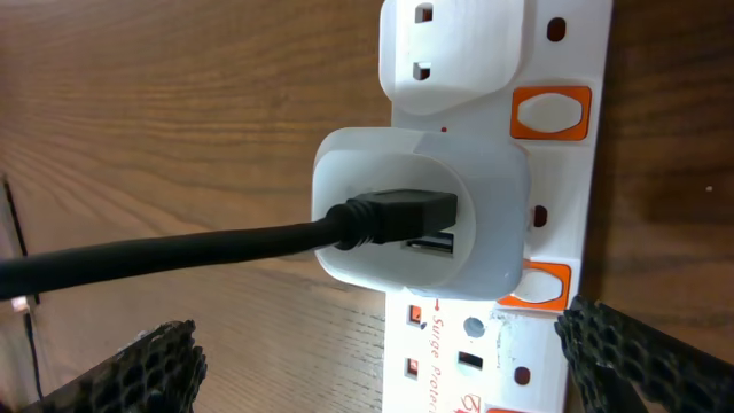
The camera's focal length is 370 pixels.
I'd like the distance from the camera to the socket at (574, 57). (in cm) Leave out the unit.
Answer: 10.4
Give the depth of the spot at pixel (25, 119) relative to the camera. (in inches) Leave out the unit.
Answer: 15.5
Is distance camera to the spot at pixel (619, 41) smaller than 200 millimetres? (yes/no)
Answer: Yes
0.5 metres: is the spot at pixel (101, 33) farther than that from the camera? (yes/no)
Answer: No
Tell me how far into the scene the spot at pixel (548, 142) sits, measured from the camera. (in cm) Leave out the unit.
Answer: 11.0
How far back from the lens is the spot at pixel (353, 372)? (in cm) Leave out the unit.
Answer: 19.4
